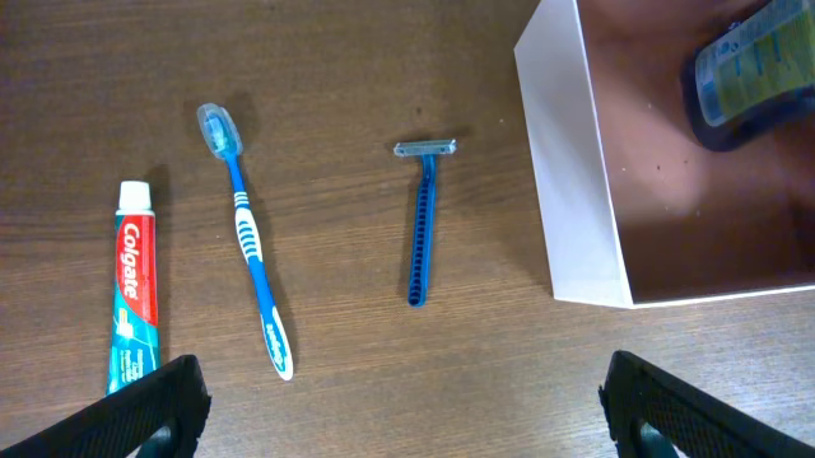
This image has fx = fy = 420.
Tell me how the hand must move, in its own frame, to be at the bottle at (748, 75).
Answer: Shift 21.4cm right, 4.6cm up and 20.4cm forward.
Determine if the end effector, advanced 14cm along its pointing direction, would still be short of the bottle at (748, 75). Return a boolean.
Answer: true
